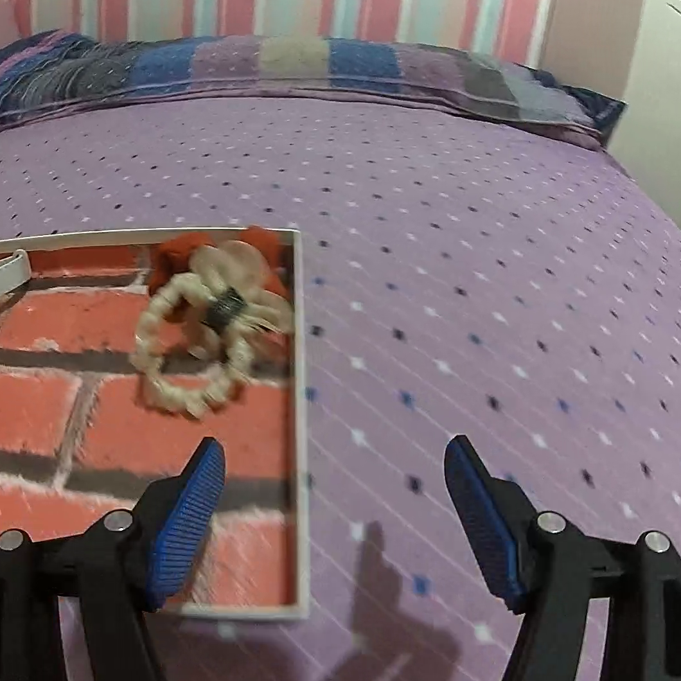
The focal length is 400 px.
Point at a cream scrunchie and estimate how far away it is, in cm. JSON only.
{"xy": [236, 266], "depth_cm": 21.0}
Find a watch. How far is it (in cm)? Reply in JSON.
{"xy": [4, 277], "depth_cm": 22.2}
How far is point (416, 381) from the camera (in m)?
0.227
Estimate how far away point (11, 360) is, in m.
0.203
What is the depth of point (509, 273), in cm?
31.7
